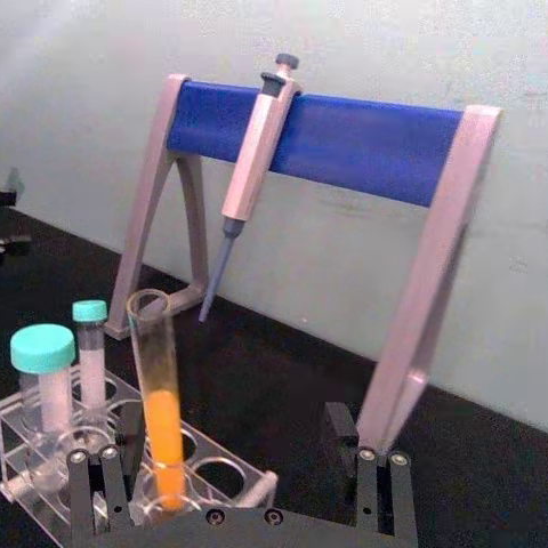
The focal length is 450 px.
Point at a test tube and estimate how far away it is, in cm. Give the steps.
Location: (88, 313)
Edges: (89, 300), (89, 418)
Apparent size = 418 - 300 = 118 px
Actual size ≈ 7.6 cm
Depth = focal length · actual size / apparent size = 450 · 7.6 / 118 = 29.0 cm
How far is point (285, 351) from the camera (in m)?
0.50
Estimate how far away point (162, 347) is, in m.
0.20
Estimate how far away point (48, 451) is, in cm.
26.6
